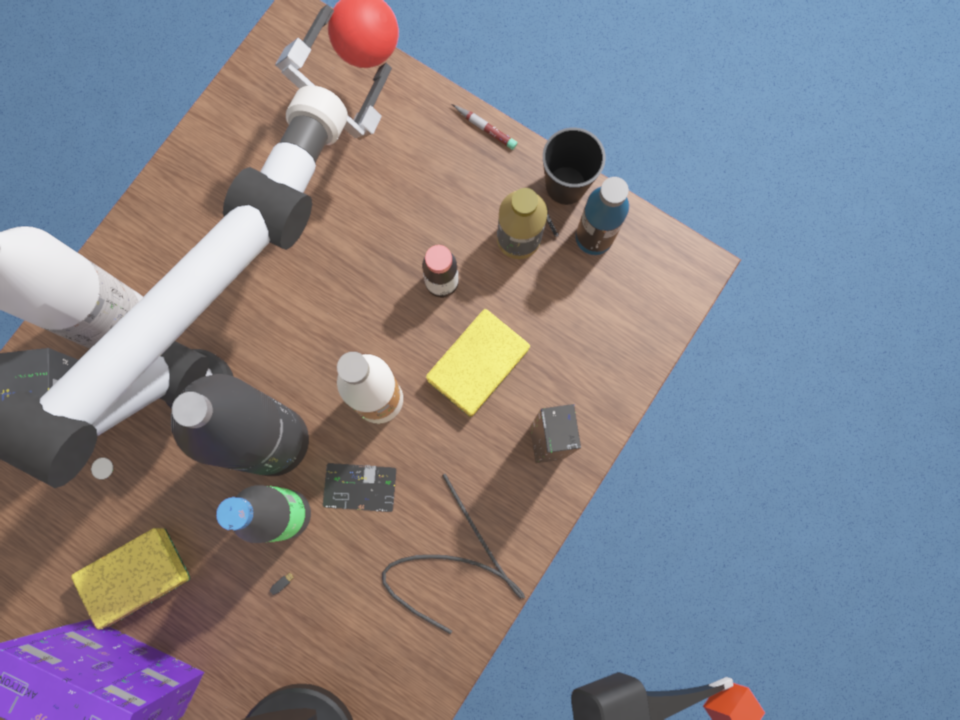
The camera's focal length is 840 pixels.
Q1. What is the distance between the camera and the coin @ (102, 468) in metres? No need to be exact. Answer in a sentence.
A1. Its depth is about 1.03m.

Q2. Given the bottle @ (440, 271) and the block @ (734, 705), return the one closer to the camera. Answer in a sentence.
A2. The block is closer to the camera.

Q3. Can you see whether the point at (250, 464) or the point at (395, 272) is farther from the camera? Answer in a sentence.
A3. The point at (395, 272), it's more distant.

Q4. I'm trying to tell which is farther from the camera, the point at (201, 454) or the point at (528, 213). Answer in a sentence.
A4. The point at (528, 213) is farther.

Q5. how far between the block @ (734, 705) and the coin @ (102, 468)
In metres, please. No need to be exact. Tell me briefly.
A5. Roughly 0.76m.

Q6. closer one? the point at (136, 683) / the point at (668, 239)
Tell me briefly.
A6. The point at (136, 683), I think.

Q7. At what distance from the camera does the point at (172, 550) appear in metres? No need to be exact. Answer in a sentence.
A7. It's 1.00m away.

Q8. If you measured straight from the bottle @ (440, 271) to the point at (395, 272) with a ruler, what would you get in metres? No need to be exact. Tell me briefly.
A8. Around 0.12m.

